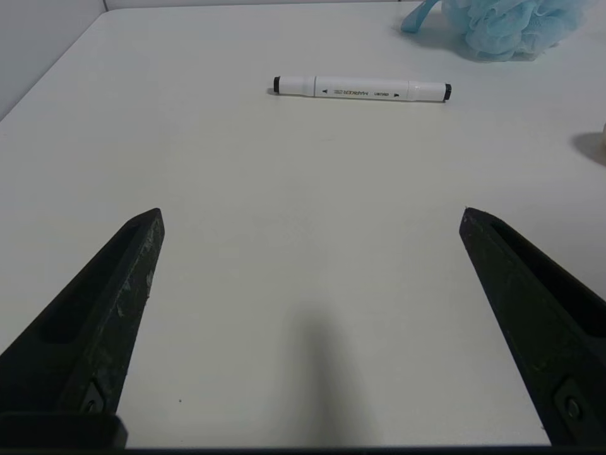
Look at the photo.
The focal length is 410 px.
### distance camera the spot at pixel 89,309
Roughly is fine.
The depth is 8 cm.

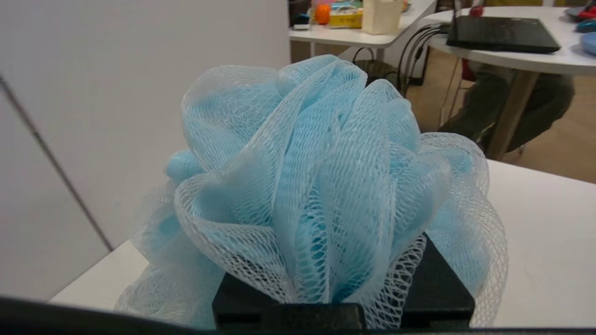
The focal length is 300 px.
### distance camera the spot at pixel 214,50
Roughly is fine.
The depth is 43 cm.

